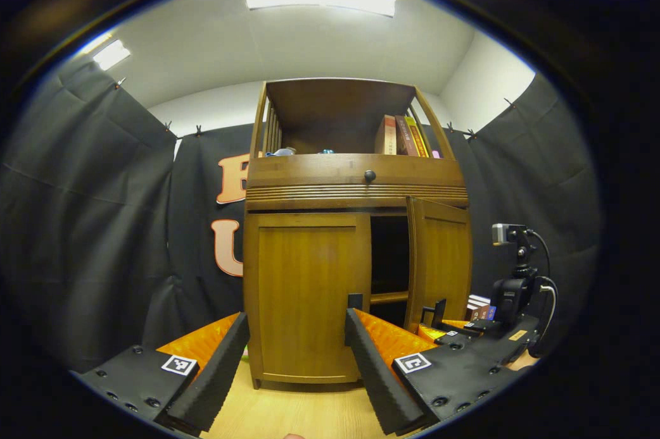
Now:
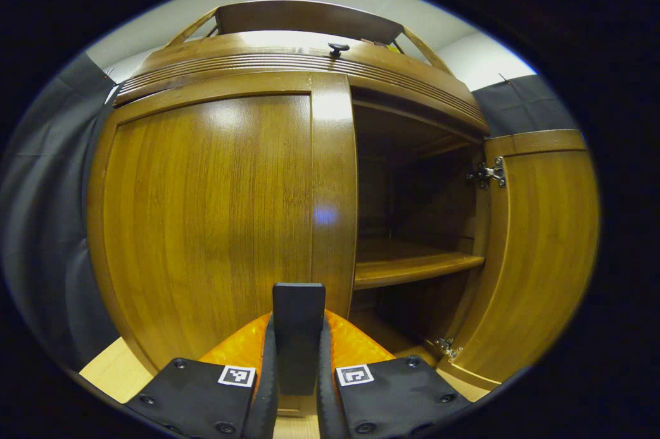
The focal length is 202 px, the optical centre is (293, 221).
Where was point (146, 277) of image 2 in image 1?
[282, 303]
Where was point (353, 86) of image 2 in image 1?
[380, 206]
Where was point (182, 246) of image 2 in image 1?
[306, 288]
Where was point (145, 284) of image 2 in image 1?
[280, 307]
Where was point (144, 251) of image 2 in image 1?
[283, 291]
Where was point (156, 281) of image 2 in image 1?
[288, 304]
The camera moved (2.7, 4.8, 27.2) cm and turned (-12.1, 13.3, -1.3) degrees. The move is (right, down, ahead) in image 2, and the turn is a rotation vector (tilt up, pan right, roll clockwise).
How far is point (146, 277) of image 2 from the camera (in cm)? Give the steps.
In image 1: (282, 303)
Lens distortion: too large to triangulate
Depth ≈ 16.7 cm
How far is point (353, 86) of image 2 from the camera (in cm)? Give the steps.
In image 1: (380, 206)
Lens distortion: too large to triangulate
Depth ≈ 17.6 cm
